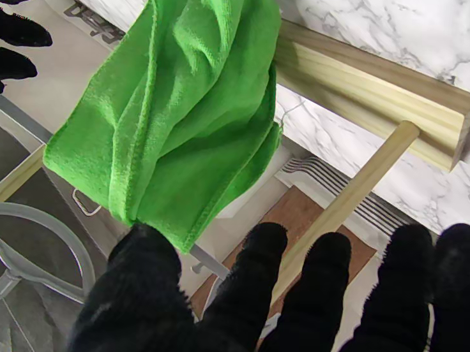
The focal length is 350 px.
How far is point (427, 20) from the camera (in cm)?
18.1
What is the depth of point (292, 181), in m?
0.564
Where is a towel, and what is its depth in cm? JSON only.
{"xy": [164, 144], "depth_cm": 24.7}
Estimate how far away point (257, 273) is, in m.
0.128
